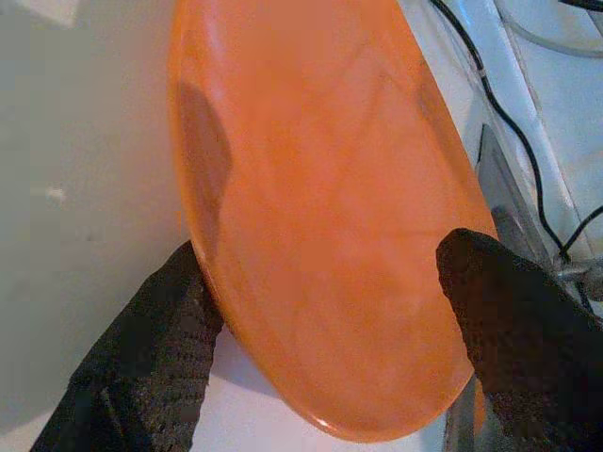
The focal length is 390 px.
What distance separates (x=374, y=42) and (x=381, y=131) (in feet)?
0.17

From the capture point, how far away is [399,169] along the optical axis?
0.20 metres

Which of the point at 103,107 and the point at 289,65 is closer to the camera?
the point at 103,107

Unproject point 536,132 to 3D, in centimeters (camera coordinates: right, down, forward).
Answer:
(26.4, -10.8, 43.0)

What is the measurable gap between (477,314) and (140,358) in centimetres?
6.7

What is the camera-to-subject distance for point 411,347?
6.00 inches

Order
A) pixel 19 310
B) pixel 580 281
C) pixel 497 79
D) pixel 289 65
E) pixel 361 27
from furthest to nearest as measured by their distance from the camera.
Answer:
pixel 580 281
pixel 497 79
pixel 361 27
pixel 289 65
pixel 19 310

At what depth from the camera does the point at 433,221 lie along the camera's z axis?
213 mm

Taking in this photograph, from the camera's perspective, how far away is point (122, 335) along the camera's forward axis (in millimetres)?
64

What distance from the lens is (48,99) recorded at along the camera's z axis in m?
0.09

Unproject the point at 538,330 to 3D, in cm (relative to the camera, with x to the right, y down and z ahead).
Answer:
(4.0, 1.7, 6.4)

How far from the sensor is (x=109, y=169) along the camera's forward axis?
94 mm

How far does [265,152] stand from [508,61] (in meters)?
0.38

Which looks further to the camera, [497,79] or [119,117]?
[497,79]

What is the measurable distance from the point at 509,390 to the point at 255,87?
0.10 m

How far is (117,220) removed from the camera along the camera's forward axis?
9.3cm

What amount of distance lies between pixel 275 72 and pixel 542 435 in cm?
12.2

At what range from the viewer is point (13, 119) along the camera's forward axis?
0.08 meters

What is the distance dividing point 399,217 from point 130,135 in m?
0.13

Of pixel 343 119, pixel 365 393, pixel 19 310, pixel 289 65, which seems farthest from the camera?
pixel 343 119

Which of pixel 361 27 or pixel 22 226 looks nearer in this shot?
pixel 22 226

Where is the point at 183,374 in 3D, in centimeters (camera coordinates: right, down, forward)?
(-2.2, 2.7, 7.0)

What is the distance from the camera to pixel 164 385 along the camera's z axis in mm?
64
